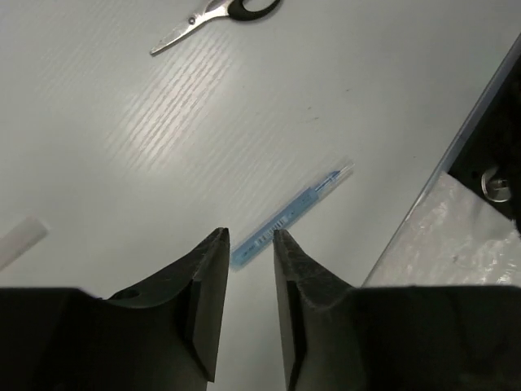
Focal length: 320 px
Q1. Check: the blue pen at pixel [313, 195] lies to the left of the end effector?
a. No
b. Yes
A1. a

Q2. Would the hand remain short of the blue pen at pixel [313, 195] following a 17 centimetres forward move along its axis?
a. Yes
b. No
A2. b

